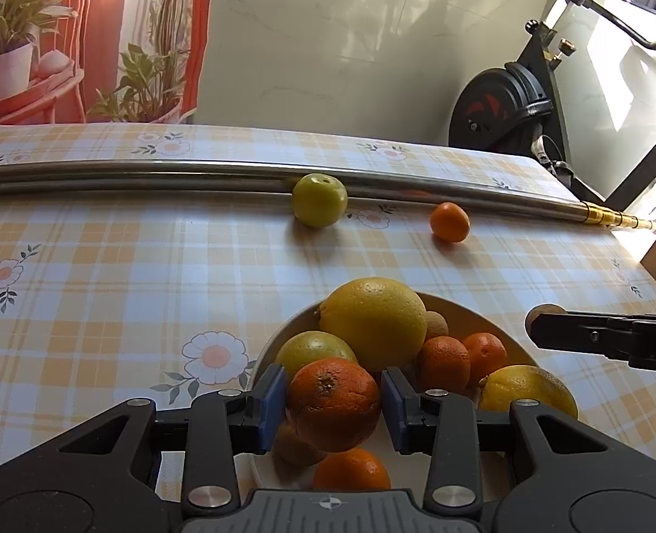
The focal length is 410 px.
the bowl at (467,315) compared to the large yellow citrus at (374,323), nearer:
the large yellow citrus
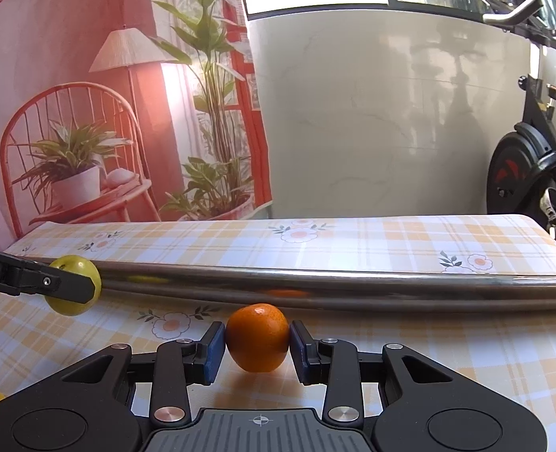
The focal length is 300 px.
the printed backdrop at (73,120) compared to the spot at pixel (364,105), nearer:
the printed backdrop at (73,120)
